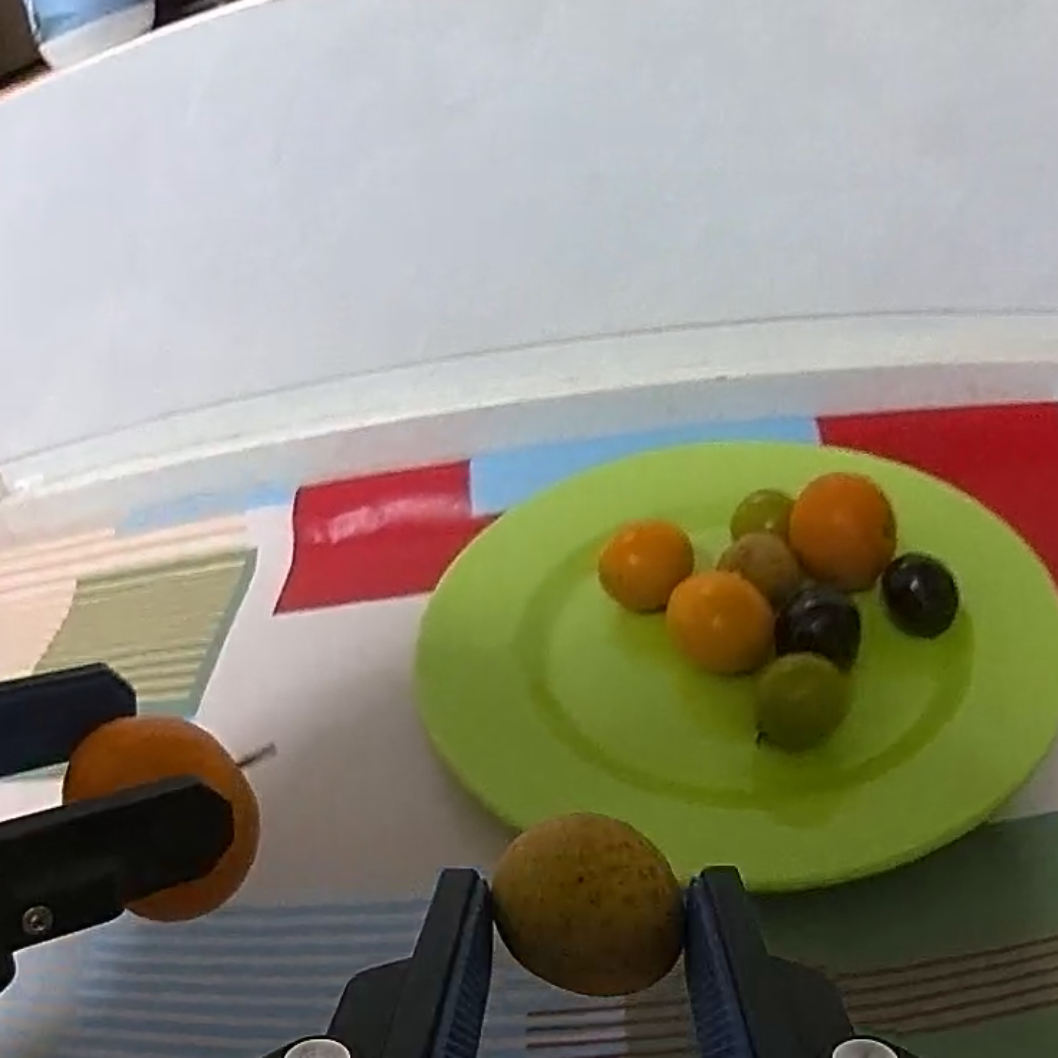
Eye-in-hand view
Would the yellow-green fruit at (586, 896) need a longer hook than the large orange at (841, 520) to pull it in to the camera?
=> no
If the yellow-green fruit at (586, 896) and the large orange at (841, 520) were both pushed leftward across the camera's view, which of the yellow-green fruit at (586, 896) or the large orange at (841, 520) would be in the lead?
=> the yellow-green fruit
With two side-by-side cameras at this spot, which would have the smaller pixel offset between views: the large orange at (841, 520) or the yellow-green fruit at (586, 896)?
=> the large orange
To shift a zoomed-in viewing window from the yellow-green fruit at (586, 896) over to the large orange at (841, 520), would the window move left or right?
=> right
